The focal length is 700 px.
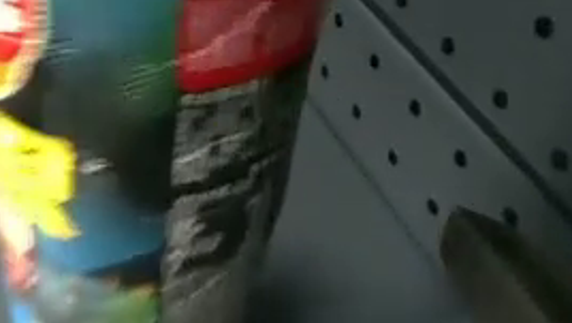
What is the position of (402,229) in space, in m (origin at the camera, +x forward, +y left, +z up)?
(0.279, -0.043, -0.027)

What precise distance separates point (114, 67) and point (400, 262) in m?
0.197

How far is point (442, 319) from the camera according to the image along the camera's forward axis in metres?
0.256

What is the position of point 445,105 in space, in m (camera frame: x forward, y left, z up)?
(0.248, -0.050, 0.017)

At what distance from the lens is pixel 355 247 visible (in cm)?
27.2

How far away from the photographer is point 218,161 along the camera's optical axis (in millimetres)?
112

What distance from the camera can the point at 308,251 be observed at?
0.882 ft

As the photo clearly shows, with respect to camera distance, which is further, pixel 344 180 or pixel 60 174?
pixel 344 180

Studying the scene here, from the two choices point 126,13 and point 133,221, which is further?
point 133,221

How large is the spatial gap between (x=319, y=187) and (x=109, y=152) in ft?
0.632

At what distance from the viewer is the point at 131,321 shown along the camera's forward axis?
0.141 m

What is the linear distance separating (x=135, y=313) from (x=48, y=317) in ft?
0.069

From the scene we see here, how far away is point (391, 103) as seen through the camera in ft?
0.888

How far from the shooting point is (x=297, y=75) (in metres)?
0.113

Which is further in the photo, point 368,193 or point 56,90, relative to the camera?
point 368,193

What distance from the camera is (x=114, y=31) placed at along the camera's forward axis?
86mm

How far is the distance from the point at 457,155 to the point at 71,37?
0.181 meters

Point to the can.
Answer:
(114, 182)
